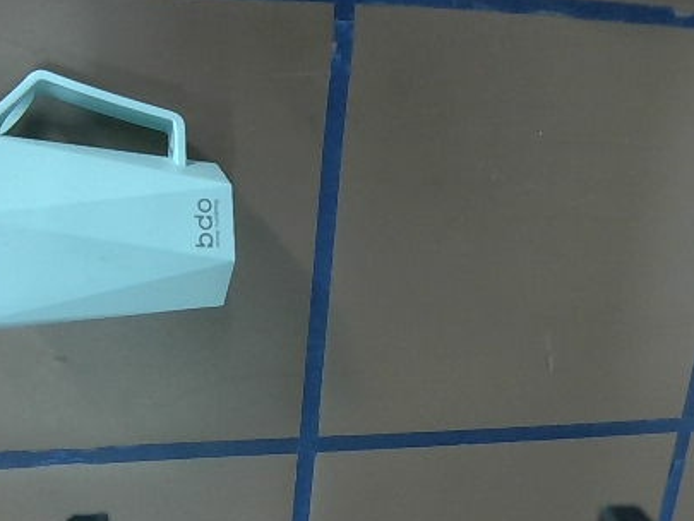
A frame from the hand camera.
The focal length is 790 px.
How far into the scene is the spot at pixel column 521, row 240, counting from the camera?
Looks like 43.8 centimeters.
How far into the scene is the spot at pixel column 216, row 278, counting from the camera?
Looks like 33.2 centimeters.
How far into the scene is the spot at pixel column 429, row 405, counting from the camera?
Looks like 45.3 centimeters.
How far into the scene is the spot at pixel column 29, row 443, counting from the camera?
Looks like 39.3 centimeters.
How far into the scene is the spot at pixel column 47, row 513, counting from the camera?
Looks like 40.6 centimeters.
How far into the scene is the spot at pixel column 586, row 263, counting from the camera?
Looks like 45.4 centimeters.
